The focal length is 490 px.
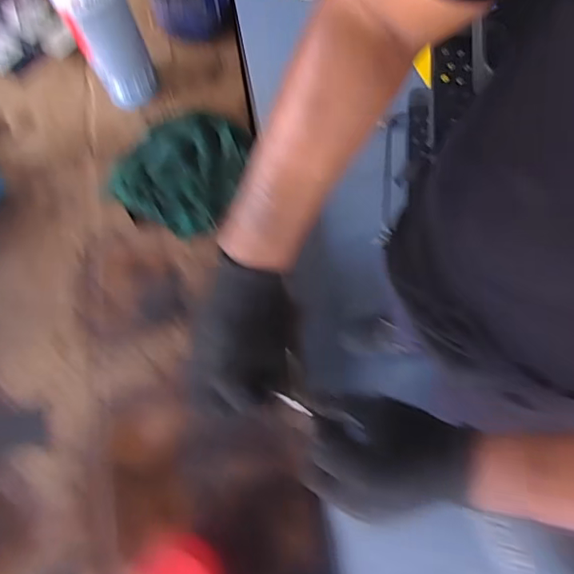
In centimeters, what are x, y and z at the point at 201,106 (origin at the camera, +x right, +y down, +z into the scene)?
(-10.5, -22.3, 58.1)

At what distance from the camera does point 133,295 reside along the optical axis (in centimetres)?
54.0

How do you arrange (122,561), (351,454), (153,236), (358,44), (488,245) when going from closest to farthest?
(358,44), (488,245), (351,454), (122,561), (153,236)

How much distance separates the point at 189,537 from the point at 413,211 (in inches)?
15.25

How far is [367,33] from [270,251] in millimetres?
178

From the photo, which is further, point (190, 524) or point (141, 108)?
point (141, 108)

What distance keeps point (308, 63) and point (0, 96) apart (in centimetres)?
47.1

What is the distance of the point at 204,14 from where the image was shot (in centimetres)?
54.8

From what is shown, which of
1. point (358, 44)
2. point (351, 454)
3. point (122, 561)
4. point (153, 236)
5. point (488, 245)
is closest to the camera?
point (358, 44)

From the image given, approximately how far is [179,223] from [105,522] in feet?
0.959

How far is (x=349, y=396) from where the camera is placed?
1.464ft

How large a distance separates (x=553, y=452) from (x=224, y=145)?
42.4 centimetres

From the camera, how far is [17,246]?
21.50 inches

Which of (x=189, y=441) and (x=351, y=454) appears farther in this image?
(x=189, y=441)

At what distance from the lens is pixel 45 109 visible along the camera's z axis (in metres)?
0.592

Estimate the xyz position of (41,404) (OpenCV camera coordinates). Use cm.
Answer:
(-24.6, 11.4, 52.0)

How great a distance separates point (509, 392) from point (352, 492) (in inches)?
10.33

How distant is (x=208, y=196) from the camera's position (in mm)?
551

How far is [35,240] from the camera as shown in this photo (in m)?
0.548

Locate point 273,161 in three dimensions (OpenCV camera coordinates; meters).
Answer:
(-0.011, -0.097, 0.369)

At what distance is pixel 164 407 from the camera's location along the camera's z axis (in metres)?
0.515

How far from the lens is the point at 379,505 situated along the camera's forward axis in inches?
15.81

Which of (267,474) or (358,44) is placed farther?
(267,474)
